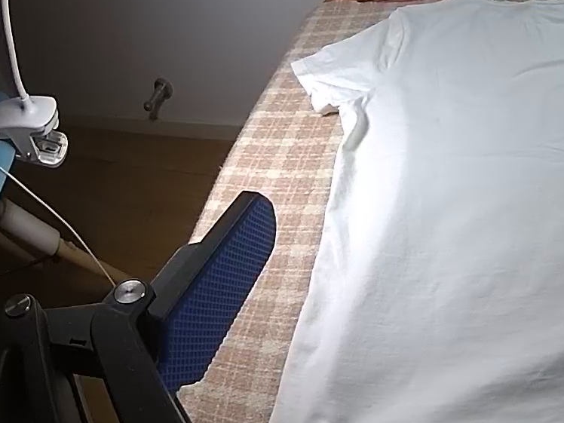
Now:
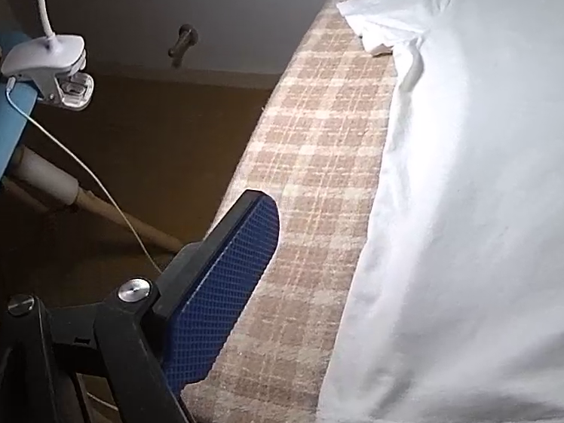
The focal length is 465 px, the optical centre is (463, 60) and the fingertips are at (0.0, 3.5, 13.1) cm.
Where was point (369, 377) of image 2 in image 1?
[307, 421]
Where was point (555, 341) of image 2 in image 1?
[478, 392]
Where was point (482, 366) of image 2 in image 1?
[409, 414]
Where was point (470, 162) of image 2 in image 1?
[405, 219]
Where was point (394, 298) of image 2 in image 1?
[330, 349]
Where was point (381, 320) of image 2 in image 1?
[318, 370]
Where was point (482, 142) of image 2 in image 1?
[419, 199]
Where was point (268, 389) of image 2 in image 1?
out of view
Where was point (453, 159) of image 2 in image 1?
[389, 217]
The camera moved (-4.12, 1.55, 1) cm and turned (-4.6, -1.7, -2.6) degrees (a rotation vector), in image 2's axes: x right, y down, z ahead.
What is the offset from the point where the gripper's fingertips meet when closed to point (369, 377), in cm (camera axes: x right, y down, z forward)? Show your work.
Same point in image 1: (307, 421)
Lens distortion: too large to triangulate
Depth by eye ≈ 19.8 cm
Right of the camera ≈ -4.9 cm
Down from the camera ≈ 16.6 cm
Offset = (right, down, depth) - fingertips = (-4.9, 16.6, 19.8) - (0.0, 3.5, 13.1) = (-4.9, 13.1, 6.7) cm
Between the fingers? no
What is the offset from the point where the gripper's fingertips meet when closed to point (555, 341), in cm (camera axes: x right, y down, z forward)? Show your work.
Same point in image 1: (478, 392)
Lens distortion: too large to triangulate
Depth by eye ≈ 21.2 cm
Right of the camera ≈ 4.9 cm
Down from the camera ≈ 15.0 cm
Offset = (right, down, depth) - fingertips = (4.9, 15.0, 21.2) - (0.0, 3.5, 13.1) = (4.9, 11.5, 8.1) cm
Between the fingers? no
